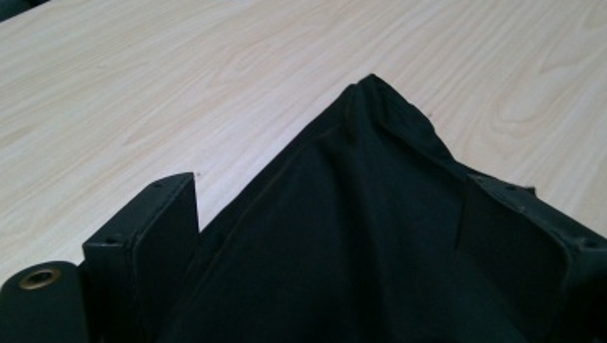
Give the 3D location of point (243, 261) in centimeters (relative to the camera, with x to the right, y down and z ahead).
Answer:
(-3.3, 5.0, 19.6)

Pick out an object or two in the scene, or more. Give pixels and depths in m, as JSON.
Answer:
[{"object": "cloth", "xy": [360, 251], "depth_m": 0.204}]

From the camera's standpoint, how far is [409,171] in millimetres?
236

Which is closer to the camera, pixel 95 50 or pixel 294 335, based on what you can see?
pixel 294 335

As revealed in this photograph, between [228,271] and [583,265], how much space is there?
0.532 feet

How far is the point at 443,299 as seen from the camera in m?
0.195

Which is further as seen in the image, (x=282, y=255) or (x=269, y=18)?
(x=269, y=18)

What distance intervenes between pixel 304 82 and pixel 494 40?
0.177 m

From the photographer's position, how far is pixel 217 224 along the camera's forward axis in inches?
8.24

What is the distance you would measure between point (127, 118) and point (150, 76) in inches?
1.63

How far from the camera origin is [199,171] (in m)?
0.228

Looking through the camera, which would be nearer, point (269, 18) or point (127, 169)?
point (127, 169)

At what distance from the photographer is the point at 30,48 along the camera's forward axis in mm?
272

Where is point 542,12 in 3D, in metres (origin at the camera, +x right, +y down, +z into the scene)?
(0.223, -0.149, 0.337)

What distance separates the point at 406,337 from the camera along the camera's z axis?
0.603 ft

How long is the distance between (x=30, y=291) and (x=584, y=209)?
0.291 meters

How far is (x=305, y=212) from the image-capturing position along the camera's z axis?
216 mm

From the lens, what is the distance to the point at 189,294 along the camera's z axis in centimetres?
18.7
